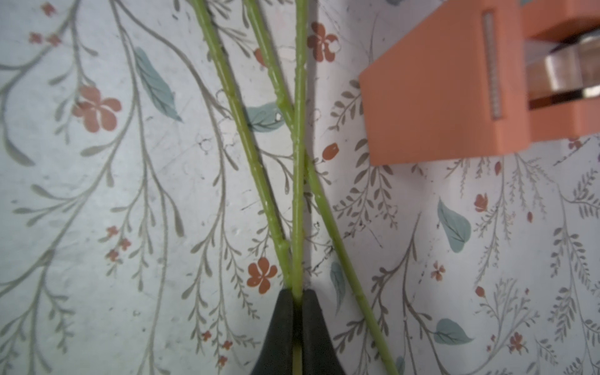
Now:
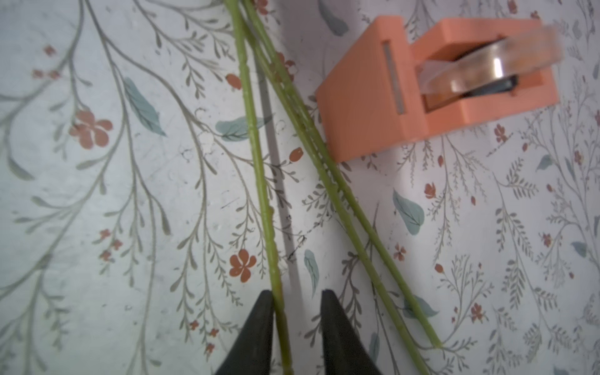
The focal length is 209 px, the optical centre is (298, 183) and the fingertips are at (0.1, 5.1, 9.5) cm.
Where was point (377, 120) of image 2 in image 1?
[454, 122]
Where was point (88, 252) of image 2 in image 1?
[94, 250]
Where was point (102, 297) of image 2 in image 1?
[109, 299]
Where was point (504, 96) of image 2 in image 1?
out of view
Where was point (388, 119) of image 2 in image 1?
[475, 122]
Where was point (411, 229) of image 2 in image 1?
[454, 245]
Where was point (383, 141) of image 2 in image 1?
[459, 150]
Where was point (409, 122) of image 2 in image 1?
[506, 131]
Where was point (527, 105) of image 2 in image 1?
out of view
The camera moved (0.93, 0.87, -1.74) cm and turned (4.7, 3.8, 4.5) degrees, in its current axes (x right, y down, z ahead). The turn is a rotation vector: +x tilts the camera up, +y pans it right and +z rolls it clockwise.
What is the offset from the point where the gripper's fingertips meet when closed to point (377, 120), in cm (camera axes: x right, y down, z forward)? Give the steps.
In image 1: (454, 122)
Lens distortion: small
Corrected for the turn = (454, 122) rotated by (-4.7, -3.8, -4.5) degrees = (426, 132)
Shift in x = 426 - 377 = 49 px
Pixels from centre = 426 - 298 = 128 px
Depth = (focal length * move right - pixels from centre * move ahead) / shift = (209 * 0.93 - 128 * (-1.74)) / 49 = (194.37 - (-222.72)) / 49 = 417.09 / 49 = 8.5 cm
Right of the camera ≈ 3.2 cm
Down from the camera ≈ -2.4 cm
From the fingertips = (right, down, depth) - fingertips = (3.2, -2.4, 8.5) - (0.1, 5.1, 9.5) = (3.1, -7.5, -1.0) cm
Between the fingers? no
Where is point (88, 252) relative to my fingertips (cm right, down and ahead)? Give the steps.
In image 1: (94, 250)
Lens distortion: small
Corrected for the turn = (94, 250) rotated by (-4.7, -3.8, -4.5) degrees = (64, 294)
Shift in y = 294 - 252 = 42 px
Pixels from centre = 294 - 183 = 111 px
Depth = (focal length * move down - pixels from centre * move ahead) / shift = (209 * 0.87 - 111 * (-1.74)) / 42 = (181.83 - (-193.14)) / 42 = 374.97 / 42 = 8.9 cm
Right of the camera ≈ -9.0 cm
Down from the camera ≈ 2.8 cm
From the fingertips = (right, down, depth) - fingertips = (-9.0, 2.8, 8.9) - (0.1, 5.1, 9.5) = (-9.1, -2.3, -0.6) cm
Between the fingers? no
